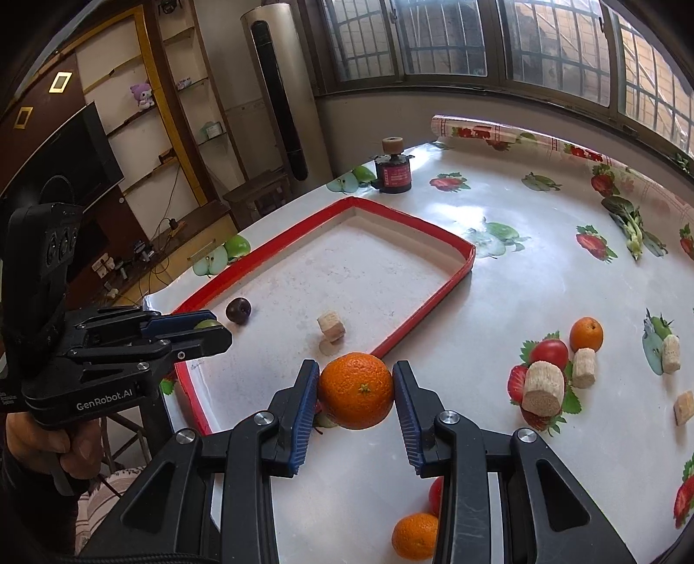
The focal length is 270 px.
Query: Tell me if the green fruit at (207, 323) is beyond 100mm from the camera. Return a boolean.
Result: true
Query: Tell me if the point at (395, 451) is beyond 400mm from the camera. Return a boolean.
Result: false
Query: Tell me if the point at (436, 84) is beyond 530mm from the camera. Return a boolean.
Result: true
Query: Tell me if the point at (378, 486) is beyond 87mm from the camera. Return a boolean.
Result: true
